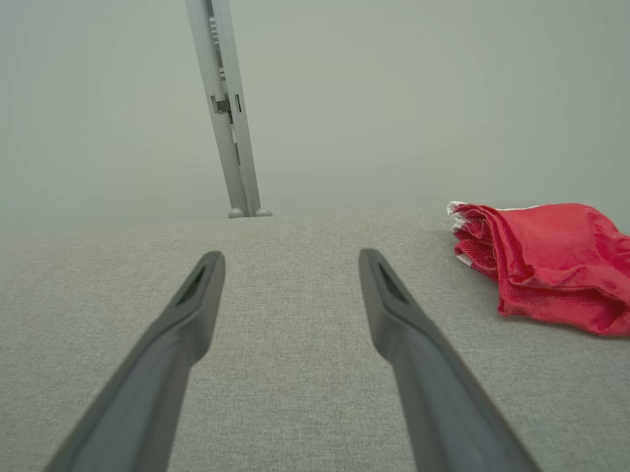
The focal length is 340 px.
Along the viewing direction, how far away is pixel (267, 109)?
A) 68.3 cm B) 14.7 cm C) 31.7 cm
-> A
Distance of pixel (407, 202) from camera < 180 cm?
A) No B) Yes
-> B
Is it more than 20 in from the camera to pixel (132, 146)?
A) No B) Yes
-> B
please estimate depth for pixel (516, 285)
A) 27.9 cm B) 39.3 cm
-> A
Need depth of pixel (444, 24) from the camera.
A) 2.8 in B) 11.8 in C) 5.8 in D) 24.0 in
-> D
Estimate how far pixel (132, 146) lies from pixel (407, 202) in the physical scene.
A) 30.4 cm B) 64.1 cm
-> B
